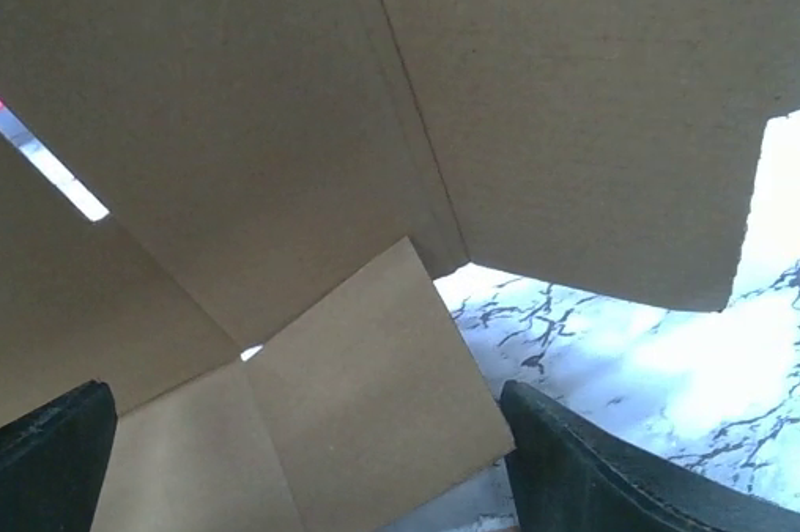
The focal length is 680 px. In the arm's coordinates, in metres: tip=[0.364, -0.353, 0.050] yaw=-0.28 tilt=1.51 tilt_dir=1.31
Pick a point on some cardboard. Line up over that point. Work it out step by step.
Cardboard: at (383, 421)
Spot straight below the gripper: (328, 431)
Gap right in the image ≈ 0.015 m
Gap up in the image ≈ -0.001 m
Image right, in the arm's axes = (cos(yaw), sin(yaw)) = (cos(-0.28), sin(-0.28)) = (0.961, -0.276)
Image up, in the arm's axes = (-sin(yaw), cos(yaw)) = (0.276, 0.961)
Move = gap right × image right + gap up × image up = 0.015 × (0.961, -0.276) + (-0.001) × (0.276, 0.961) = (0.014, -0.005) m
Goal = tip + move = (0.364, -0.353) + (0.014, -0.005) = (0.378, -0.358) m
Distance to move = √(0.014² + (-0.005)²) = 0.015 m
Lined up to begin with (within 0.02 m)? 0.015 < 0.02, so yes
